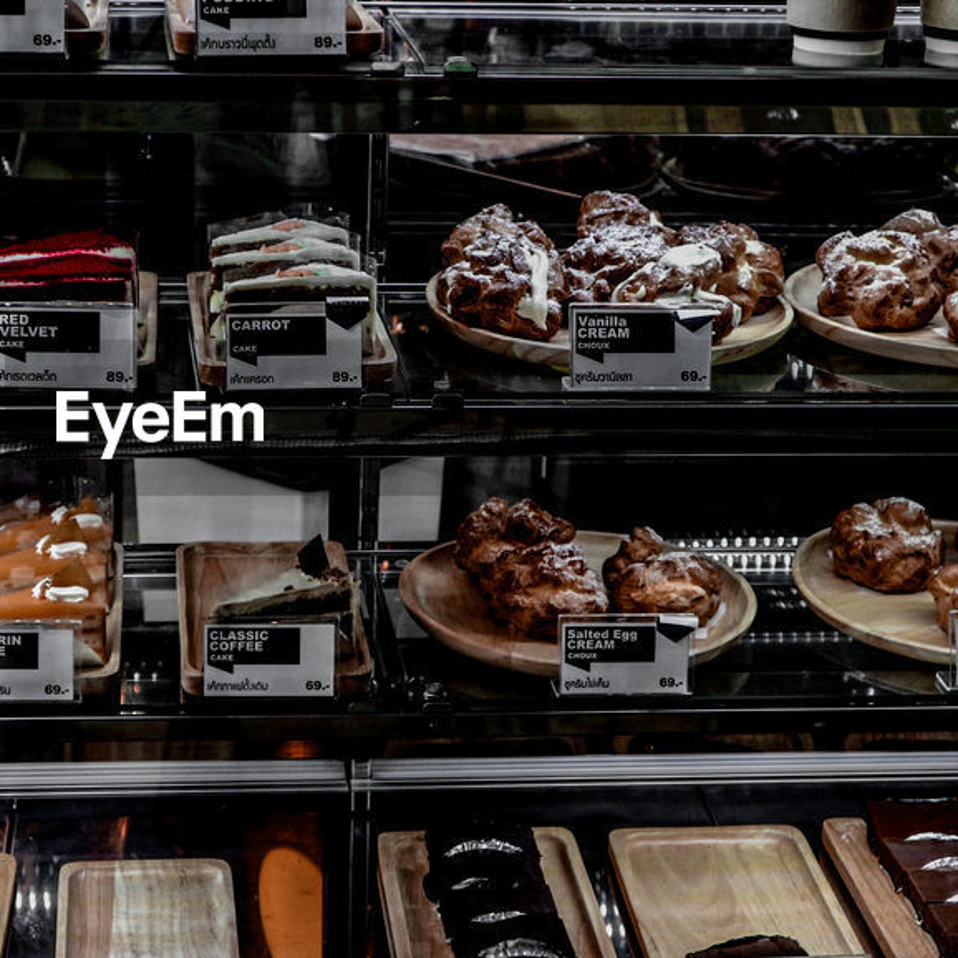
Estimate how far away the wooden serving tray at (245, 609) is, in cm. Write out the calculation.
Opposite edges: (179, 622), (363, 623)
True span ≈ 29.5 cm
Span in the image = √((363 − 179)² + (623 − 622)²) = 184 px
Focal length ≈ 1830 px
Distance = focal length × true span ÷ span in the image = 1830 × 29.5 ÷ 184 = 293.4 cm
